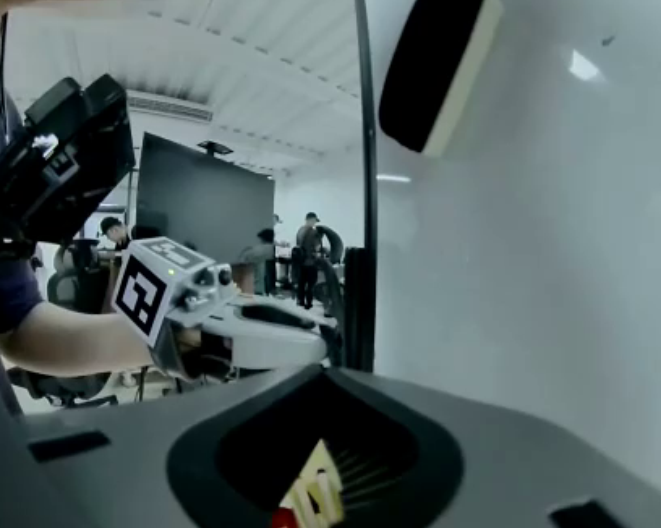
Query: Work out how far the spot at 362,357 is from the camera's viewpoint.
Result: 243 mm
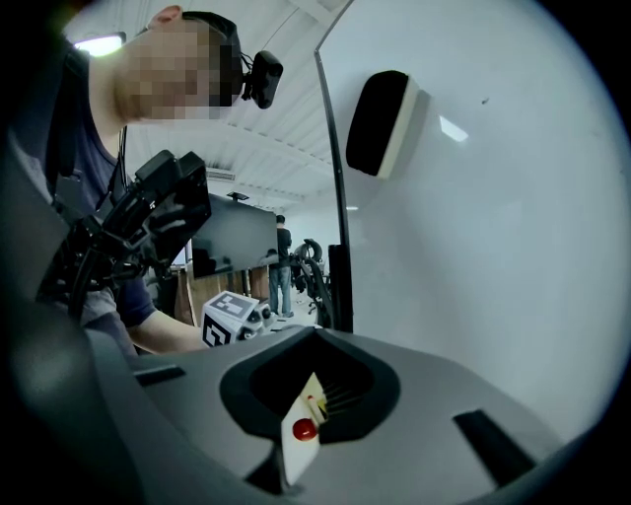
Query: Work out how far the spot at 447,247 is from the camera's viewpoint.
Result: 94 mm
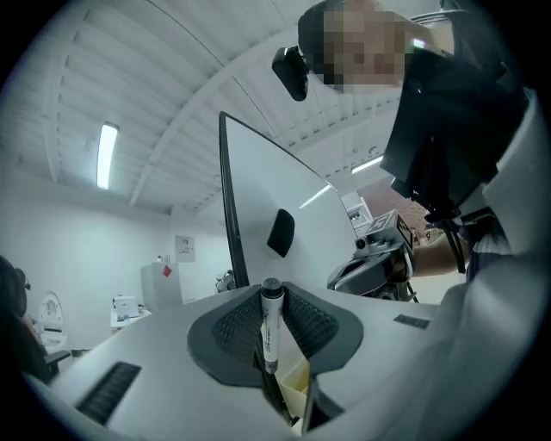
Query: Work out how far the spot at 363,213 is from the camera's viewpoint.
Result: 3085 mm
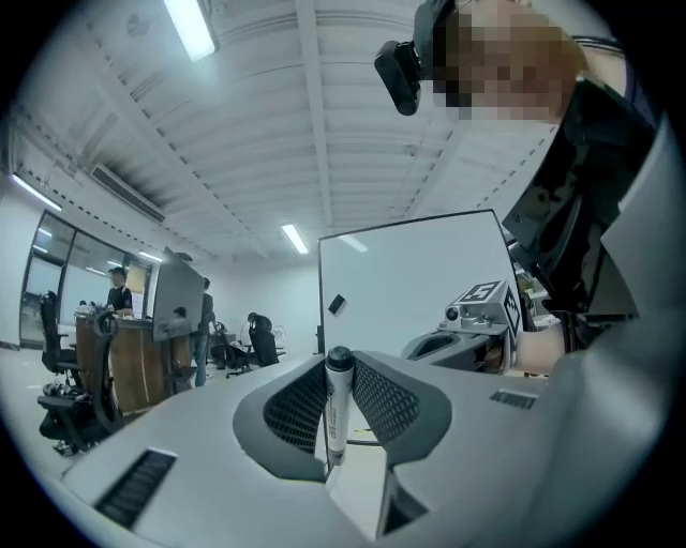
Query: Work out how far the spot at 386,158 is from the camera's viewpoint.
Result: 1743 mm
